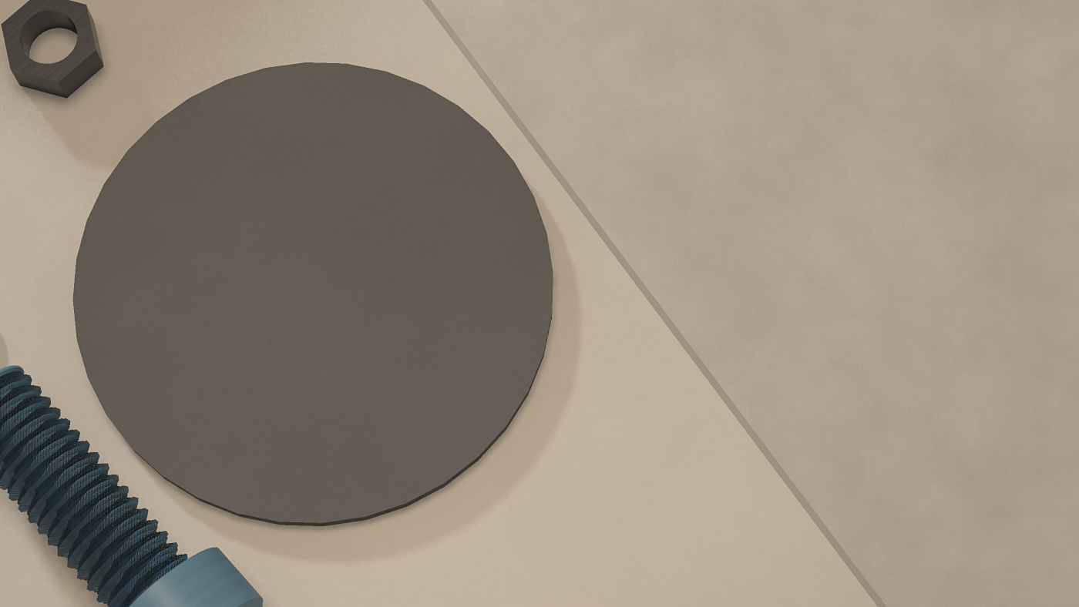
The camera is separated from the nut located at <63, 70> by 19.3 in.
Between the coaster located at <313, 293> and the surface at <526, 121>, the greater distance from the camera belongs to the surface at <526, 121>.
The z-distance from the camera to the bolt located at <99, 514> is 17.8 in.
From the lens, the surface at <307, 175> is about 19.4 in away.
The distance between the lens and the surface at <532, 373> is 18.9 in.
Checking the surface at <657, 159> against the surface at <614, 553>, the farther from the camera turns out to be the surface at <657, 159>.
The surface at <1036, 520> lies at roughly 43.6 in from the camera.
